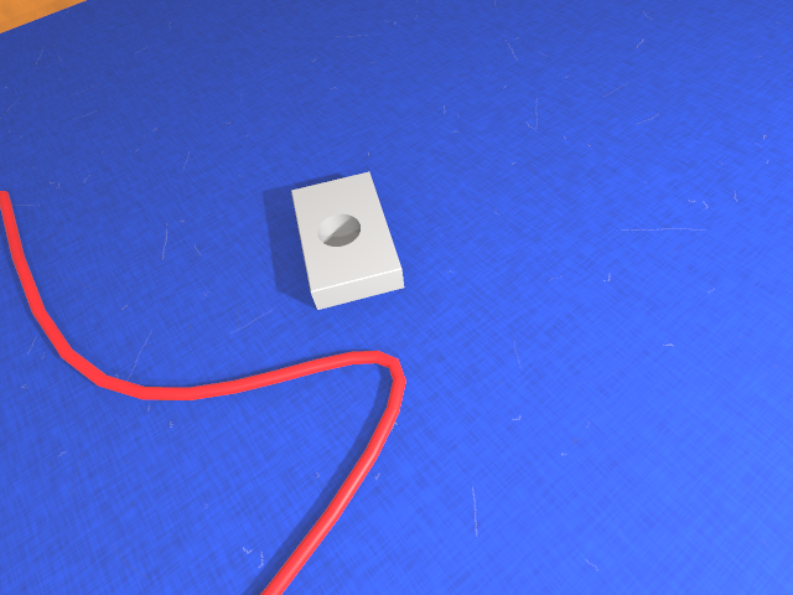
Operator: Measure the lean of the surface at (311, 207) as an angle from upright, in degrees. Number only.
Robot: 90
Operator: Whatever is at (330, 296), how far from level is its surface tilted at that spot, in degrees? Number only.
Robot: 90
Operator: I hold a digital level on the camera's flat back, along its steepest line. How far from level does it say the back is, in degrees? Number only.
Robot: 35
